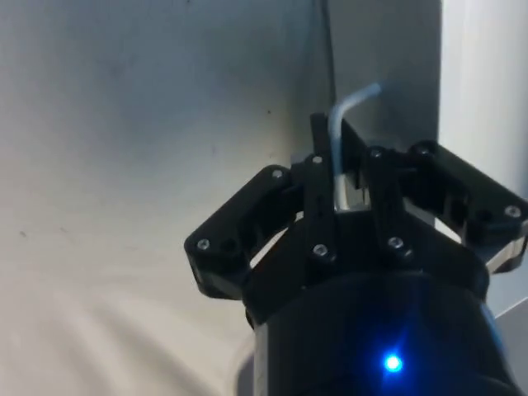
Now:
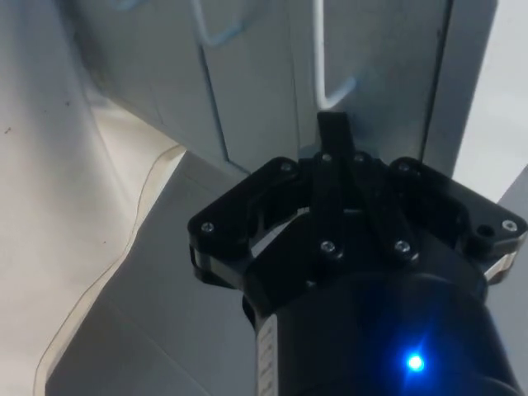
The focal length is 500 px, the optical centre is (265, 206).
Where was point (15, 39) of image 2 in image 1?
[294, 88]
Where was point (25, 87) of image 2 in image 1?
[291, 124]
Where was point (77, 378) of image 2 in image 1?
out of view
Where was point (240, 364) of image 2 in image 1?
out of view
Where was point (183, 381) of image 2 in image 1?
out of view
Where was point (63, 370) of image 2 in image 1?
out of view
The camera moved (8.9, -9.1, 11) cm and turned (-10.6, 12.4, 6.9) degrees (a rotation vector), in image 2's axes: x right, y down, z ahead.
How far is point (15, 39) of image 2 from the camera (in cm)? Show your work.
Same point in image 1: (294, 88)
Lens distortion: small
Corrected for the turn = (294, 88) rotated by (10.6, -12.4, -6.9) degrees = (162, -14)
Parallax in x = 162 - 15 = 147 px
Pixels from centre = 162 - 265 = -103 px
Depth = (focal length · move right - pixels from centre · move ahead) / parallax = (500 · 8.9 - (-103) · 11) / 147 = (4450 - (-1133)) / 147 = 5583 / 147 = 38.0 cm
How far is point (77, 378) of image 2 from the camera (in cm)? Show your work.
Same point in image 1: out of view, so can't triangulate
Estimated depth ≈ 133.6 cm
